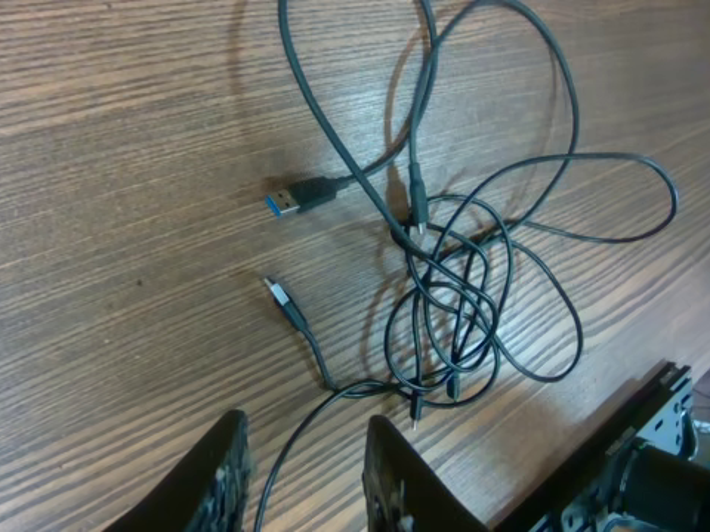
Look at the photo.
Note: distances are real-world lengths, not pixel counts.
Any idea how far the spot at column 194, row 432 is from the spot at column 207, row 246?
9.0 cm.

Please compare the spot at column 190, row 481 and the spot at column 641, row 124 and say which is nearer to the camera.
The spot at column 190, row 481.

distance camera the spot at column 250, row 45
22.1 cm.

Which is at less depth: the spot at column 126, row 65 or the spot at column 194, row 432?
The spot at column 126, row 65.

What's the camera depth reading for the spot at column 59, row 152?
17.9 cm.

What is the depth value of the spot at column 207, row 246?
21.9 cm.

